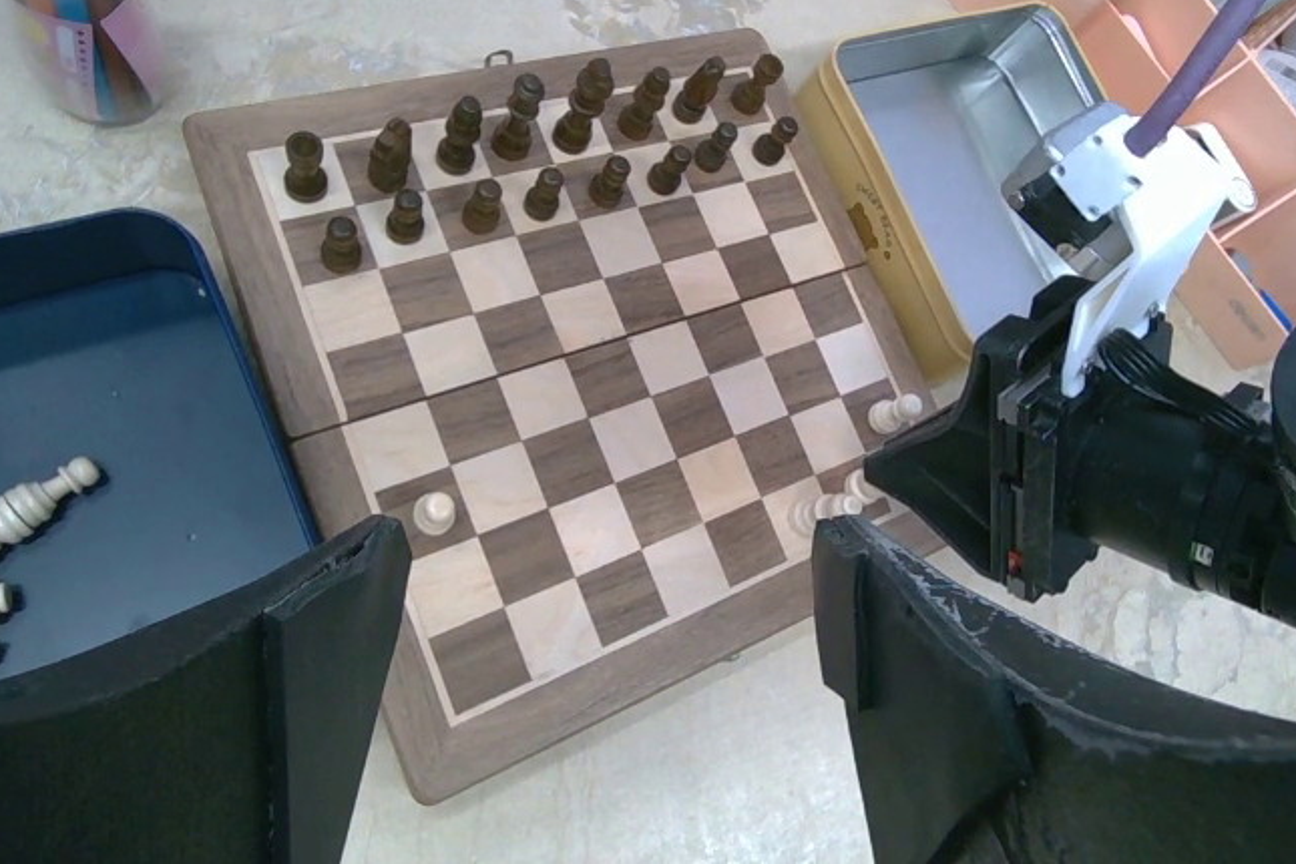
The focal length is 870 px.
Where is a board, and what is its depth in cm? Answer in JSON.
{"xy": [601, 370], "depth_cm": 37.6}
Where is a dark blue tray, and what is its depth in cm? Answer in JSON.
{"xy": [23, 350], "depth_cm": 32.3}
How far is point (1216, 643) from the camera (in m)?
0.486
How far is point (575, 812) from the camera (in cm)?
34.6
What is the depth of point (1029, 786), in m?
0.070
